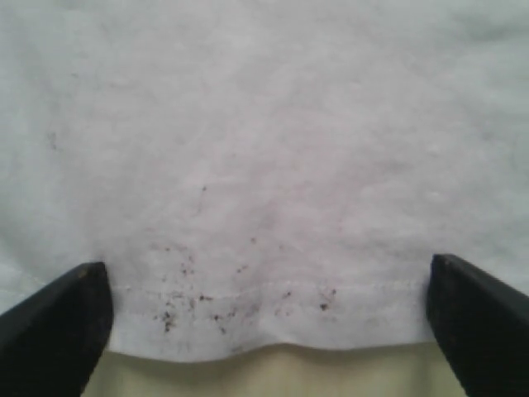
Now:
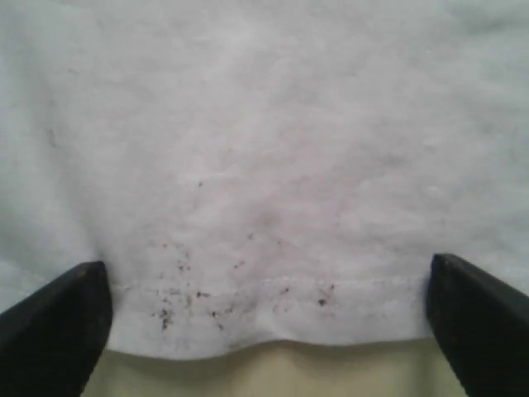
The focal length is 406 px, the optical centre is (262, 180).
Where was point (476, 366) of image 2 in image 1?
on the gripper
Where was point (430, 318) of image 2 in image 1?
on the gripper
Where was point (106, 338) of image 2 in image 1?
on the gripper
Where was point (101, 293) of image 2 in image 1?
on the gripper
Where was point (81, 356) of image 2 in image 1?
on the gripper
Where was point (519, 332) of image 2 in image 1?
on the gripper
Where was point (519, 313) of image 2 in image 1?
on the gripper
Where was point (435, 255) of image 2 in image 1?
on the gripper
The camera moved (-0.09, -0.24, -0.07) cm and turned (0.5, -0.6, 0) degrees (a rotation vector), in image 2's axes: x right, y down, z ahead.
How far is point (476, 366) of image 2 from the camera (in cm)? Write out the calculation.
In image 1: it moves with the camera, so can't triangulate
Depth by eye ≈ 9.8 cm
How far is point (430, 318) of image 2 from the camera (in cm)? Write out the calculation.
In image 1: it moves with the camera, so can't triangulate
Depth by eye ≈ 12.0 cm
